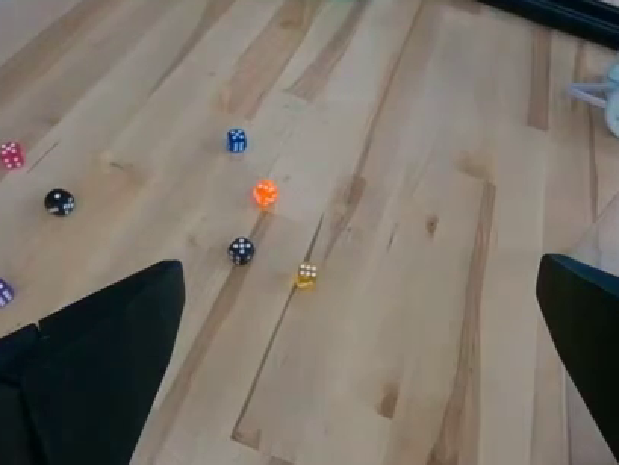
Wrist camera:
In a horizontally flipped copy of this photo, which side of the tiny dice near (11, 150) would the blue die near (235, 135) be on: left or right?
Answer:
Left.
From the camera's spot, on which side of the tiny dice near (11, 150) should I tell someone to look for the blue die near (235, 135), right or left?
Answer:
Right.
